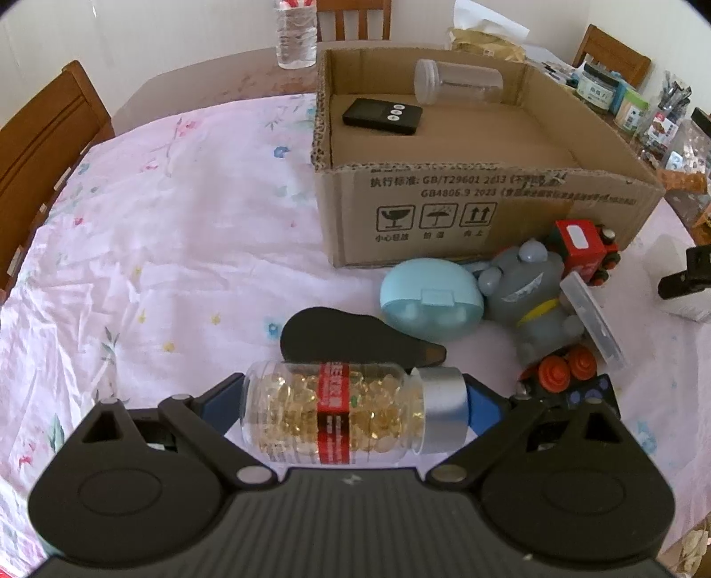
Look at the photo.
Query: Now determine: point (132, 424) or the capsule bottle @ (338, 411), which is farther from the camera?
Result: capsule bottle @ (338, 411)
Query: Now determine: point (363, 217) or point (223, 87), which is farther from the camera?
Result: point (223, 87)
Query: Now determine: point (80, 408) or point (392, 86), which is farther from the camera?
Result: point (392, 86)
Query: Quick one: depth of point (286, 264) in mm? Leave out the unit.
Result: 208
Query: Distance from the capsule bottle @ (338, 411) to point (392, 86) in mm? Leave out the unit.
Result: 348
